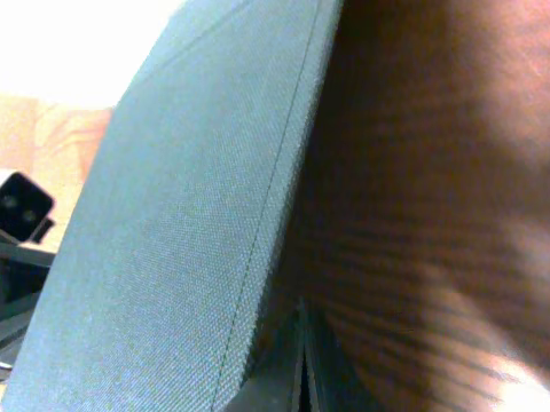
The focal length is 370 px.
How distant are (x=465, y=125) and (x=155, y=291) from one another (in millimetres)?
104

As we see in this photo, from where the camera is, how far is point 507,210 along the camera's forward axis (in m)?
0.095

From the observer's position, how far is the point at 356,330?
13.2 cm

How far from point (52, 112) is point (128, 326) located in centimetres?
62.8

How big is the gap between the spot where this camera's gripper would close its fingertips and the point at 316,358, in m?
0.027

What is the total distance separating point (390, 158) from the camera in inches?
4.92

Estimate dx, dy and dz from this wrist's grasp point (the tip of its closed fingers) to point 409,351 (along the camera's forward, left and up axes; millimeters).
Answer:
(20, -36, -12)

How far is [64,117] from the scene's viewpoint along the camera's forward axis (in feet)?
1.809

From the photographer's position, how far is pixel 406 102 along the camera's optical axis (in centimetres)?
12.1

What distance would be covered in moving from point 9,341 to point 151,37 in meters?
0.235

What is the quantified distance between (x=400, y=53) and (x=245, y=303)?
0.098 metres

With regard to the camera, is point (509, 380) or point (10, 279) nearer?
point (509, 380)

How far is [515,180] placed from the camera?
0.094 meters

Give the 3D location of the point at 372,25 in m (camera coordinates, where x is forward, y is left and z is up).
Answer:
(0.133, -0.036, 0.066)

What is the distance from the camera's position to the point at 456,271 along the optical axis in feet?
0.344

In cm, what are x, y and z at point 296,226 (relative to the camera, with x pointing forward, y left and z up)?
(16.0, -0.9, -0.9)

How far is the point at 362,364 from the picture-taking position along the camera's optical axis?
129mm

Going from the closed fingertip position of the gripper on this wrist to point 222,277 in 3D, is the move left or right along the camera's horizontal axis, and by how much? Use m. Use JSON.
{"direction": "left", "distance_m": 0.019}

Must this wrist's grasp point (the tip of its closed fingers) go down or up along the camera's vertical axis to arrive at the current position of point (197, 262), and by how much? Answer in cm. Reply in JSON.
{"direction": "up", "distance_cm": 1.9}

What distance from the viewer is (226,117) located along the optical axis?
12.4 cm

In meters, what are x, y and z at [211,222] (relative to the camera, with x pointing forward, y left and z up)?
(0.106, 0.018, -0.005)

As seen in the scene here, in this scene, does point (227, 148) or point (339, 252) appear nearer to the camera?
point (227, 148)

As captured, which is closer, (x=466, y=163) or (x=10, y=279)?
(x=466, y=163)

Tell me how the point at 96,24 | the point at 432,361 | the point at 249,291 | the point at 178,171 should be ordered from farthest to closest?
1. the point at 96,24
2. the point at 178,171
3. the point at 432,361
4. the point at 249,291

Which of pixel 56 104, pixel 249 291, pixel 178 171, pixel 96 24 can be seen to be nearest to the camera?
pixel 249 291

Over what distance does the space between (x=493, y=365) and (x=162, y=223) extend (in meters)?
0.107

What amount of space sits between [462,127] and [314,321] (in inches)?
2.79
